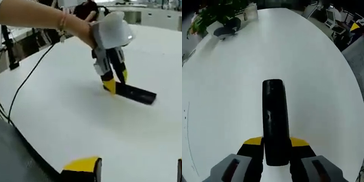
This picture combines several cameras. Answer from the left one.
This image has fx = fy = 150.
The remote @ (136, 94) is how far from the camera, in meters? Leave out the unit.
0.364
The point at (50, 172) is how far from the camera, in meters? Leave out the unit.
0.242
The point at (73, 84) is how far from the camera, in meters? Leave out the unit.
0.469
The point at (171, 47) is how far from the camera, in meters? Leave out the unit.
0.625
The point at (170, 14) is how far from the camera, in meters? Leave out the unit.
1.978
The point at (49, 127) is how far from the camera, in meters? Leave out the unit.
0.333
